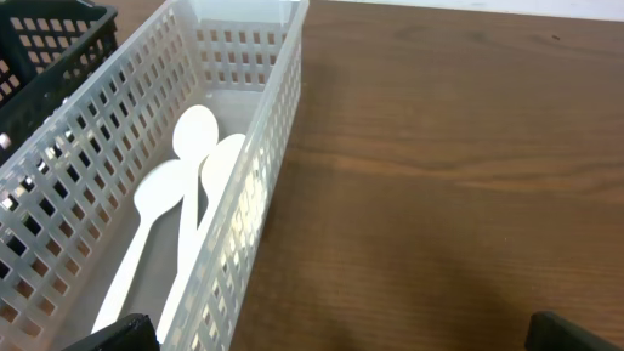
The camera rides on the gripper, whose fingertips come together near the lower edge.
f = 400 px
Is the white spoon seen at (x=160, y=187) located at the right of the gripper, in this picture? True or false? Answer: false
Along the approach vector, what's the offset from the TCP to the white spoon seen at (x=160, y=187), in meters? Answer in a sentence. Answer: Depth-wise, along the approach, the white spoon seen at (x=160, y=187) lies in front of the fingers by 0.209m.
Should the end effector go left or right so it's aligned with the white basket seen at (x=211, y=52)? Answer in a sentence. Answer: The lateral correction needed for the white basket seen at (x=211, y=52) is to the left.
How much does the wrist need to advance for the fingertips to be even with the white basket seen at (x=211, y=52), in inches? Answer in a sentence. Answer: In the gripper's forward direction, the gap from the tips to the white basket seen at (x=211, y=52) measures 12.9in.
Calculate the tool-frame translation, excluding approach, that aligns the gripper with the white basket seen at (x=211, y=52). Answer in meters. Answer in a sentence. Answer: To center the white basket seen at (x=211, y=52) on the tool axis, the gripper moves 0.119m left and 0.046m up.
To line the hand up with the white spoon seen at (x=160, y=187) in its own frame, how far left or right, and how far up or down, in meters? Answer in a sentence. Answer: In the end effector's frame, pointing the fingers straight at the white spoon seen at (x=160, y=187) calls for a shift of 0.136m left and 0.045m down.
